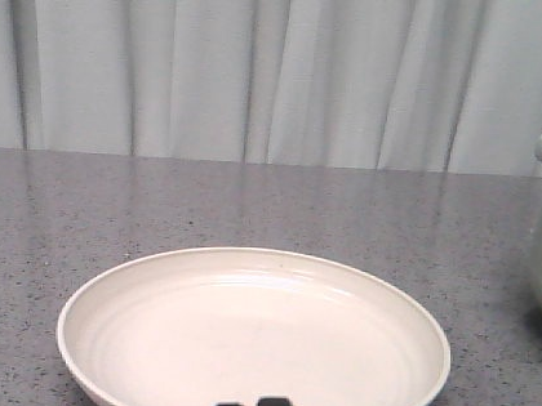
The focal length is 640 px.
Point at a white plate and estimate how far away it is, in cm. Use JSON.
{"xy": [248, 343], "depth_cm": 35.0}
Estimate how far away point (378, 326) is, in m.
0.365
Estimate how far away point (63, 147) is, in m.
0.728
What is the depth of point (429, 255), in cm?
50.7
